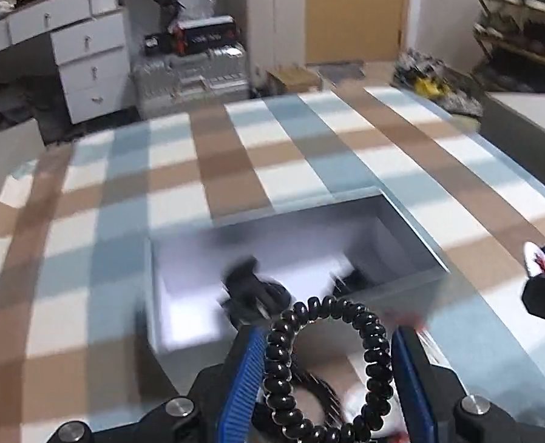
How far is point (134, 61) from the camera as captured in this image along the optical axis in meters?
1.516

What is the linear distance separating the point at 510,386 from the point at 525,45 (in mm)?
1564

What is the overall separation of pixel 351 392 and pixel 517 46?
5.373 feet

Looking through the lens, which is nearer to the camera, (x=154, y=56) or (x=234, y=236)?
(x=234, y=236)

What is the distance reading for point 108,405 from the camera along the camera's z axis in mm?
219

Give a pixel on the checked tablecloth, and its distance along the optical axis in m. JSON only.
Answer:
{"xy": [115, 255], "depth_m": 0.338}

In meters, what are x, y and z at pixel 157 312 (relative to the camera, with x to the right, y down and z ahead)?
(-0.072, 0.055, 0.220)

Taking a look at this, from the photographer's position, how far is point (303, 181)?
1.349ft

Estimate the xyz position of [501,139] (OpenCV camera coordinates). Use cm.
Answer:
(35.4, -13.7, 49.9)

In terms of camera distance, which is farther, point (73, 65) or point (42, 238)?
point (73, 65)

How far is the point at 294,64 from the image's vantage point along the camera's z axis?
1.685 m

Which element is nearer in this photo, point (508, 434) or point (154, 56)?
point (508, 434)

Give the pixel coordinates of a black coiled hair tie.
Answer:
(325, 371)

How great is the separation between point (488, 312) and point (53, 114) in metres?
1.976

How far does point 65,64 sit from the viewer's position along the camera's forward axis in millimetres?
1383

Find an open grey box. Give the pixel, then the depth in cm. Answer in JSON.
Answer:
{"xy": [412, 282], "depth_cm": 21.2}

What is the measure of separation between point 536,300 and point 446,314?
146 millimetres

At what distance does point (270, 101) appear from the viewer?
61.1 cm

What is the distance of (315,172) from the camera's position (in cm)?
42.8

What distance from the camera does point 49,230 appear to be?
37.7cm
